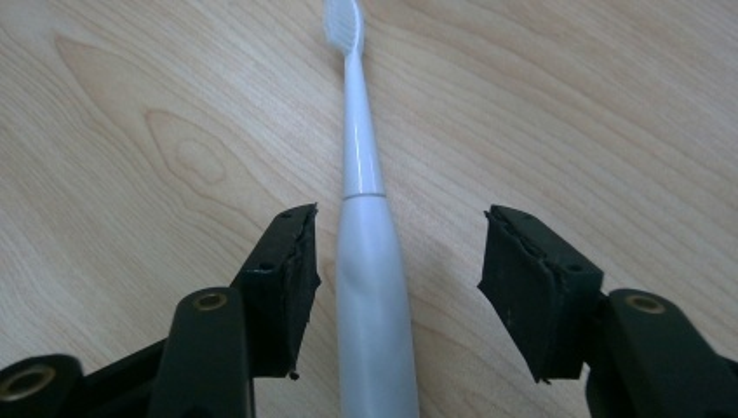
If I drew a straight line from the surface at column 361, row 392 to the surface at column 724, row 225, how long would it be? Measure in inches. A rough figure will do. -> 6
Camera distance of the surface at column 108, row 331? Measure in inches. A rough figure will do. -> 5
Straight-line distance, the surface at column 314, row 187 to the surface at column 415, row 246? Measure in inches. A rough figure will do. -> 2
Which one is more distant from the lens: the surface at column 415, row 246 or the surface at column 549, row 337? -> surface at column 415, row 246
How far back from the lens is the surface at column 361, row 392? Measure in inches. A rough figure will do. -> 4
